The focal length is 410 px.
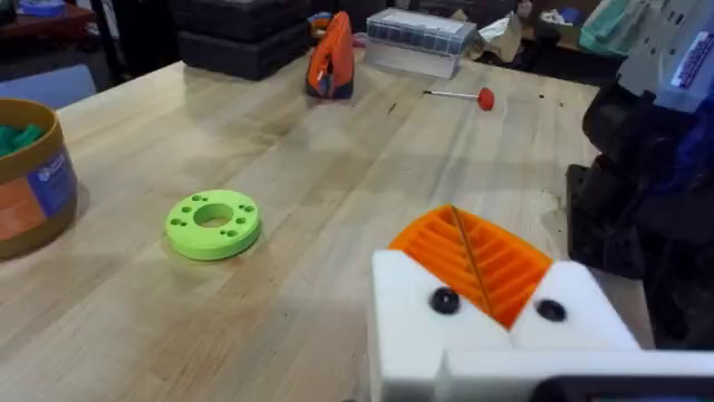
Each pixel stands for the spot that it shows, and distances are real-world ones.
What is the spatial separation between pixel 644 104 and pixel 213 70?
656mm

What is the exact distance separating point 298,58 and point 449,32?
30.0 centimetres

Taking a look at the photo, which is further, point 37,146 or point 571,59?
point 571,59

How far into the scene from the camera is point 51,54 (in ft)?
5.305

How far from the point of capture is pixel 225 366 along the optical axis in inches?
11.68

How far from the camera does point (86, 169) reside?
0.474 meters

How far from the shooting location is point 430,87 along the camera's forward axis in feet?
2.518

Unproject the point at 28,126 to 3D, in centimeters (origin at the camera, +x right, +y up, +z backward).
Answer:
(-29.6, 7.1, -36.9)

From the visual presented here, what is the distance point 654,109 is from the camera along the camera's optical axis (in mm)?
344

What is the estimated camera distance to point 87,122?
1.841 ft

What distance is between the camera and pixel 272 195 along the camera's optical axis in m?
0.464

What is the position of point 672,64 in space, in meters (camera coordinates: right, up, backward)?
(0.256, 0.113, -0.326)

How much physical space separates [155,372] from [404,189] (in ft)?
1.053

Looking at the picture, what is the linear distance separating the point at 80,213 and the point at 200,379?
0.787 ft

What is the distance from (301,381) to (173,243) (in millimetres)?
178

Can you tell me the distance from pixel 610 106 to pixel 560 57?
42.19 inches

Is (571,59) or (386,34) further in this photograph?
(571,59)

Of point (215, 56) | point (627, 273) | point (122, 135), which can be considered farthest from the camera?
point (215, 56)

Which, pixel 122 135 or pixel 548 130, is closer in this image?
pixel 122 135

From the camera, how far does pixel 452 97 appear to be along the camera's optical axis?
73.7 centimetres

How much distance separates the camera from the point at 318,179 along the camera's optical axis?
498mm

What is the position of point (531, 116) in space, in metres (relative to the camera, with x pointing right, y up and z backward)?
(0.306, 0.152, -0.699)

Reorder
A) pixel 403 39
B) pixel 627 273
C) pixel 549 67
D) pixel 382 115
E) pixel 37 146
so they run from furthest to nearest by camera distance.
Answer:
1. pixel 549 67
2. pixel 403 39
3. pixel 382 115
4. pixel 627 273
5. pixel 37 146
